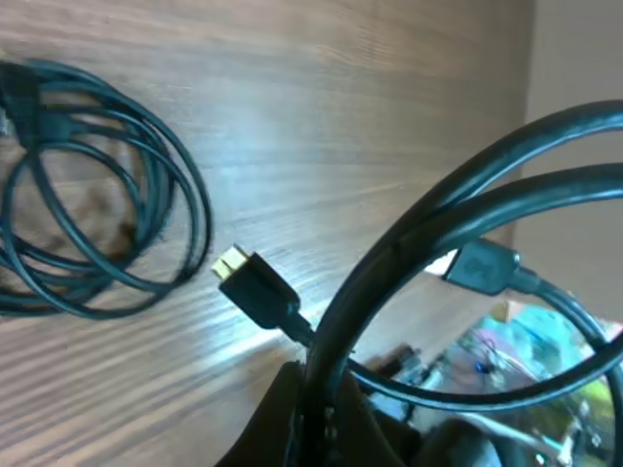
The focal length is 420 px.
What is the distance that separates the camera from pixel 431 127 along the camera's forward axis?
0.52 metres

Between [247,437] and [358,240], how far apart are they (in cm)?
39.0

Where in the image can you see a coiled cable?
(59, 195)

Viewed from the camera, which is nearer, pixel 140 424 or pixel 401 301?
pixel 140 424

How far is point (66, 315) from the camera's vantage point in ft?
0.81

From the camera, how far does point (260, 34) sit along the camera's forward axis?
31.4 cm

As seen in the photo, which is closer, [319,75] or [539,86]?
[319,75]

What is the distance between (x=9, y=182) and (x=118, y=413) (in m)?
0.16

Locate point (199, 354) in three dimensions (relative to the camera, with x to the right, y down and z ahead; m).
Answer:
(-0.085, 0.092, 0.319)

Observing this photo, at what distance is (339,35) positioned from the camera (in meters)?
0.38

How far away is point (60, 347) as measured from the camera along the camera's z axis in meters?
0.25

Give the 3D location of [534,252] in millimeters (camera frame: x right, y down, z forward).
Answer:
(428, 36, 799)

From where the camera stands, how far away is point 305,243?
1.264ft

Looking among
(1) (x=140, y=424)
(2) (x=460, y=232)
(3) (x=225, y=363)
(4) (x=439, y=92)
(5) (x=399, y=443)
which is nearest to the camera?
(2) (x=460, y=232)

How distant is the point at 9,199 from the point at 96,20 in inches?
4.34

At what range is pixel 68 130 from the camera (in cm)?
21.3

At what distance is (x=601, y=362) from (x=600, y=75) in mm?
733

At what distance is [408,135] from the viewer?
18.94 inches
